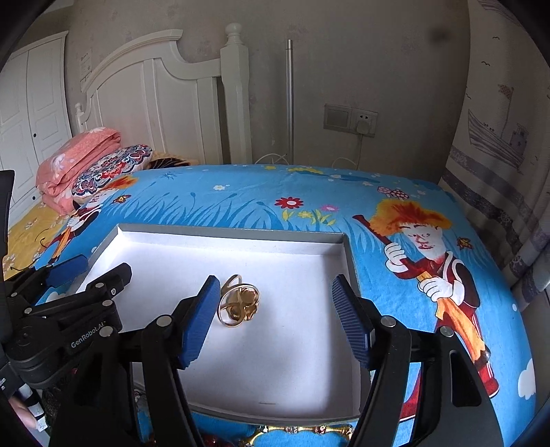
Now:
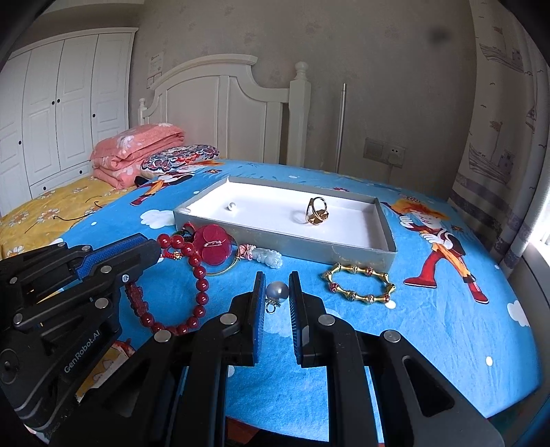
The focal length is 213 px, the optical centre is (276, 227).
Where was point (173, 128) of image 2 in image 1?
[106, 131]
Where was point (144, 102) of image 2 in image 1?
[81, 107]
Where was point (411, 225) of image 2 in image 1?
[404, 265]
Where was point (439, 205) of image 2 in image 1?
[433, 197]
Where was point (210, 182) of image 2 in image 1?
[112, 224]
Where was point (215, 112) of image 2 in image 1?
[145, 103]
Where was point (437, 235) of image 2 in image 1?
[443, 274]
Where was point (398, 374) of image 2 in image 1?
on the gripper
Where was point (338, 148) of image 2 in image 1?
[290, 122]
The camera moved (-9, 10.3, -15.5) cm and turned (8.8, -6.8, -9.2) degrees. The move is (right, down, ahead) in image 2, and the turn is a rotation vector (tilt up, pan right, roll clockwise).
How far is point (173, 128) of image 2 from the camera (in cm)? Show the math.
Match in image 1: (106, 131)
Lens distortion: too large to triangulate
Depth by eye: about 112.9 cm
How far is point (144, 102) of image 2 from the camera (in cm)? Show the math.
Match in image 1: (81, 107)
Lens distortion: too large to triangulate
Depth by eye: about 141.7 cm
